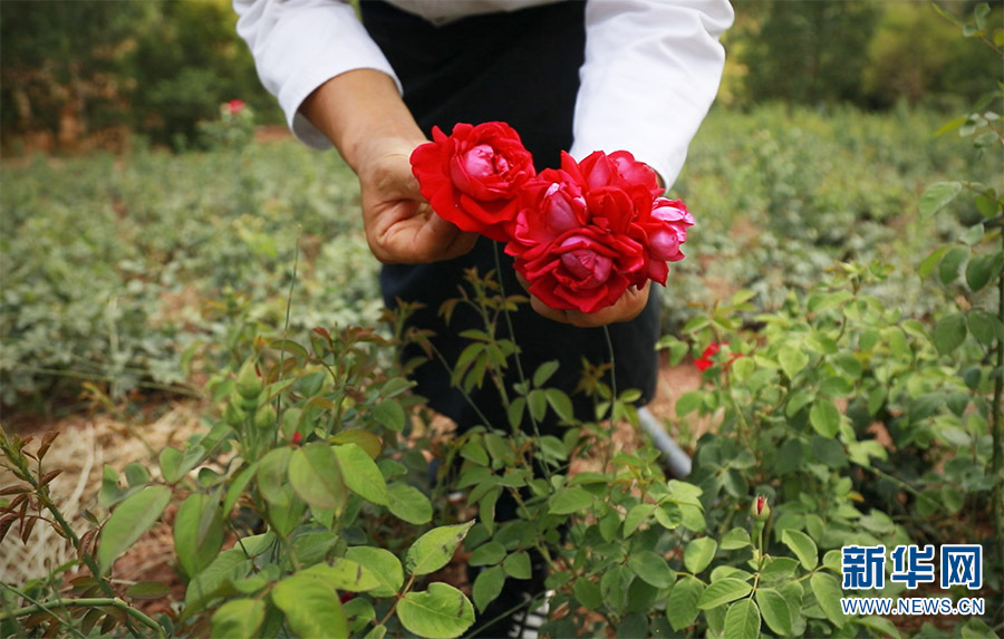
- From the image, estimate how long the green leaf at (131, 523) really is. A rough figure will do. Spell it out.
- Two inches.
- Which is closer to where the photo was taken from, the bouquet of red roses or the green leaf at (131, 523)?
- The green leaf.
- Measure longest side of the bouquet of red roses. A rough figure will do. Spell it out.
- Eight inches.
